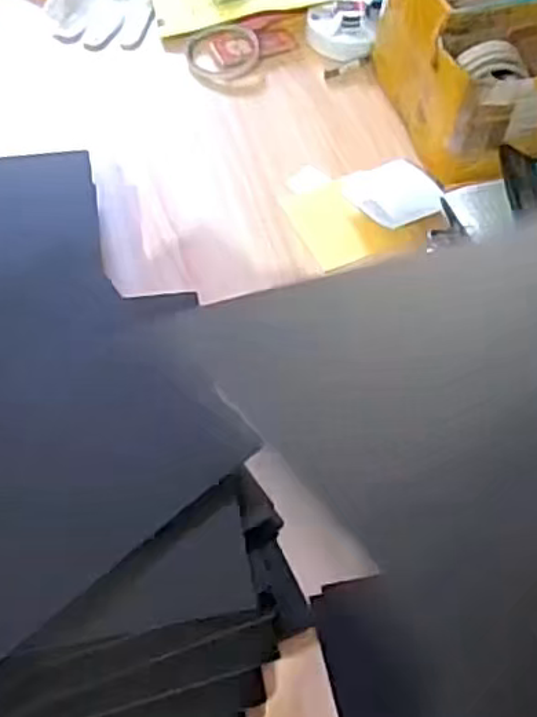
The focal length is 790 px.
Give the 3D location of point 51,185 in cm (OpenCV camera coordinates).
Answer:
(-20.1, -16.1, 72.3)

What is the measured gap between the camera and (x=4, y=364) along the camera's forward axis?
535mm

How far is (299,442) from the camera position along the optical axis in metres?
0.606

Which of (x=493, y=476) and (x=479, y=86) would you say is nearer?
(x=493, y=476)

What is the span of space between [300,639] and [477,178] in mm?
466

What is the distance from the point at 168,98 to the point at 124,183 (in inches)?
5.67

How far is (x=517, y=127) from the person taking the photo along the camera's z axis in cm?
73.1

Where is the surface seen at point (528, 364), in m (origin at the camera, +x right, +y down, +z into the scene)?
(0.195, 0.004, 0.590)

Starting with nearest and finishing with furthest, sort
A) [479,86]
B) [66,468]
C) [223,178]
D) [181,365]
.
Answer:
[66,468]
[181,365]
[479,86]
[223,178]

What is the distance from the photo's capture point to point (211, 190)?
781 mm

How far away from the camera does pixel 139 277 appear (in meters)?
0.714

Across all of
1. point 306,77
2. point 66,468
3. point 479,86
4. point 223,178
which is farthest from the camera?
point 306,77

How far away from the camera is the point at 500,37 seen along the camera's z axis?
73.6 centimetres

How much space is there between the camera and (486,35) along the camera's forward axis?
734 millimetres

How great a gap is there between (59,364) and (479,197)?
16.85 inches

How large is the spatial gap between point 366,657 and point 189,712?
14.1 cm

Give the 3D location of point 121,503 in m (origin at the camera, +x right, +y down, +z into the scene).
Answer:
(-0.101, 0.099, 0.546)

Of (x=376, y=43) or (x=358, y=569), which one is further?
(x=376, y=43)

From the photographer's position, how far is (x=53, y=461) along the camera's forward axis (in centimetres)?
52.7

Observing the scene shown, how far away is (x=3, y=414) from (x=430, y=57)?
51.5cm

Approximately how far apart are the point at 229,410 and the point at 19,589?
0.192m

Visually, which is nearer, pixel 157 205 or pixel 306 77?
pixel 157 205

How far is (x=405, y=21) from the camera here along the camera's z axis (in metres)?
0.792
